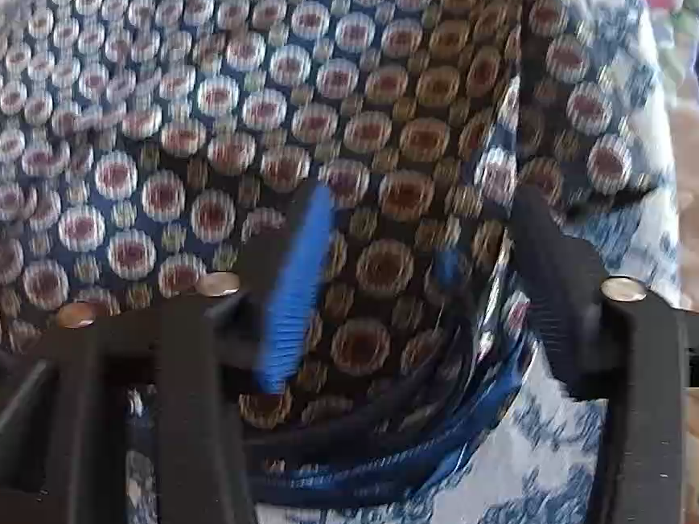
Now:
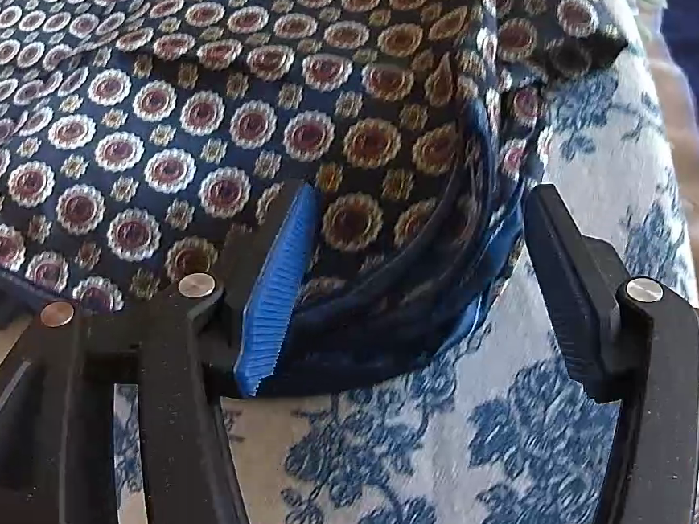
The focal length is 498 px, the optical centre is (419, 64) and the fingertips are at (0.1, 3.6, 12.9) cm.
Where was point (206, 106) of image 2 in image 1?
[216, 209]
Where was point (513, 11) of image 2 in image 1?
[541, 149]
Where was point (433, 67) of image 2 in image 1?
[456, 183]
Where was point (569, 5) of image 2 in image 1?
[602, 152]
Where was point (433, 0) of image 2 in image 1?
[462, 96]
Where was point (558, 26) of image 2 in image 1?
[586, 178]
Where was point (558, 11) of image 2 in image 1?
[589, 159]
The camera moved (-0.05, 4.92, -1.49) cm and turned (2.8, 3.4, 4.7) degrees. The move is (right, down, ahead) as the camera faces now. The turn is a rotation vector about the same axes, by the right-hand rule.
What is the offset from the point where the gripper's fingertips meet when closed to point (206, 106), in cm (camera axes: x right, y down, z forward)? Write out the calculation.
Match in image 1: (216, 209)
Lens distortion: too large to triangulate
Estimated depth ≈ 15.8 cm
Right of the camera ≈ -7.2 cm
Down from the camera ≈ 1.4 cm
From the fingertips = (right, down, depth) - fingertips = (-7.2, 1.4, 15.8) - (0.1, 3.6, 12.9) = (-7.3, -2.2, 2.9) cm
Would closing now pinch that exact spot? no
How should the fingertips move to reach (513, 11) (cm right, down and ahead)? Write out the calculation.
Match in image 1: (541, 149)
Lens distortion: small
Corrected for the turn = (541, 149) rotated by (-2.8, -3.4, -4.7) degrees = (519, 164)
Parallax in y = 164 - 11 = 153 px
Pixels from centre = 164 - 64 = 100 px
Depth = (focal length · move down - pixels from centre · move ahead) / parallax = (498 · 4.92 - 100 · (-1.49)) / 153 = (2450.16 - (-149)) / 153 = 2599.16 / 153 = 17.0 cm
Right of the camera = (x - centre x) · depth / focal length = (513 - 419) · 17.0 / 498 = 3.2 cm
Down from the camera = (y - centre y) · depth / focal length = (11 - 64) · 17.0 / 498 = -1.8 cm
From the fingertips = (right, down, depth) - fingertips = (3.2, -1.8, 17.0) - (0.1, 3.6, 12.9) = (3.1, -5.4, 4.1) cm
Would closing now pinch that exact spot? no
